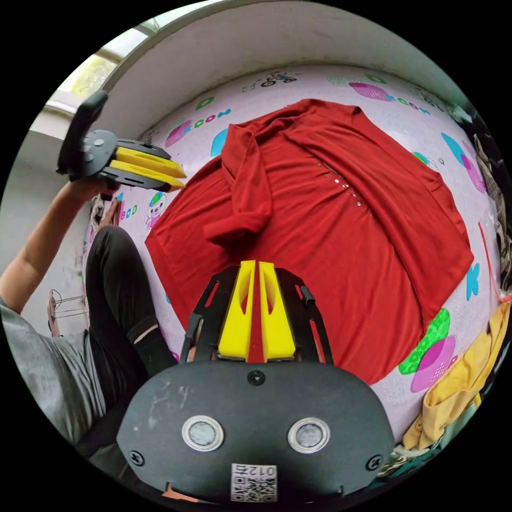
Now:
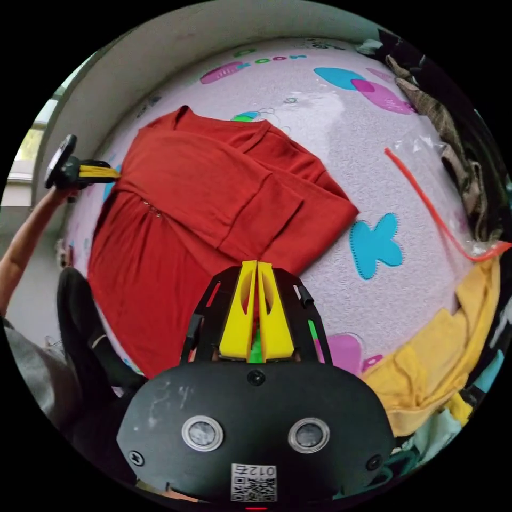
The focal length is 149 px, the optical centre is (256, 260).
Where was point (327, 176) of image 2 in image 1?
[466, 234]
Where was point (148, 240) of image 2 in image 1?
[343, 225]
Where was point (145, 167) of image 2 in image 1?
[331, 143]
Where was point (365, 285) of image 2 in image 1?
[466, 304]
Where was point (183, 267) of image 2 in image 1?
[391, 268]
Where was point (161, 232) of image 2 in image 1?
[368, 224]
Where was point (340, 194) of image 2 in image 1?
[469, 247]
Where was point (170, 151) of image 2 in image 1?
[364, 146]
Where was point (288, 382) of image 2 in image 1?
on the gripper
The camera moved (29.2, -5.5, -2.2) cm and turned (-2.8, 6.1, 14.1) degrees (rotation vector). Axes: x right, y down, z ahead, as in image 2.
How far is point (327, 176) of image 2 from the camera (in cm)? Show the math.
In image 1: (466, 234)
Lens distortion: too large to triangulate
Depth by eye ≈ 15.2 cm
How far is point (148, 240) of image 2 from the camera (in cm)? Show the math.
In image 1: (343, 225)
Lens distortion: too large to triangulate
Depth by eye ≈ 23.2 cm
